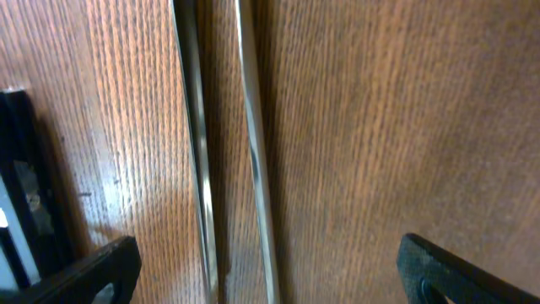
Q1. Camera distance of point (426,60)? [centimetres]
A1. 10.0 cm.

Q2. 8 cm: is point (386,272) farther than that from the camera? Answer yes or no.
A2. yes

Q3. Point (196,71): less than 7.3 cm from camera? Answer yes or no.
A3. no

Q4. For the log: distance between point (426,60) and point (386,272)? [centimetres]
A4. Best guess: 10.3 cm.

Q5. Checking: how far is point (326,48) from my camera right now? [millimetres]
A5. Maybe 100 mm.

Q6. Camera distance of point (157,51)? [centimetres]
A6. Approximately 10.5 cm.

